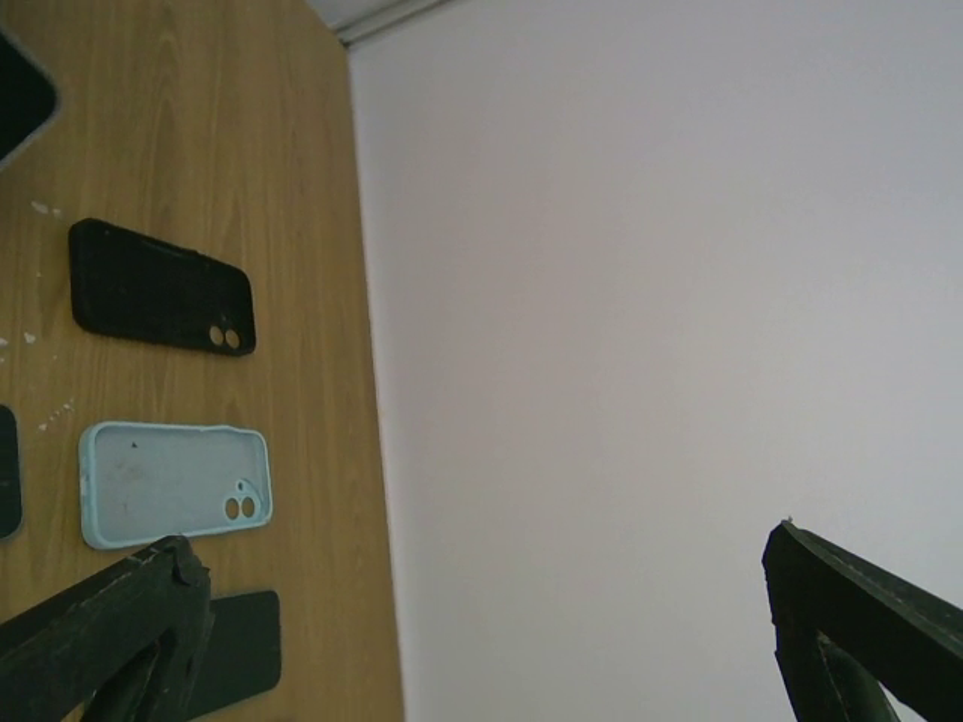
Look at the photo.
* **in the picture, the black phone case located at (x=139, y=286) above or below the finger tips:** above
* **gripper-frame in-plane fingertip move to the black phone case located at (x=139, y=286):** 9.4in to the left; 2.3in down
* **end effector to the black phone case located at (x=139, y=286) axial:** 12.3in
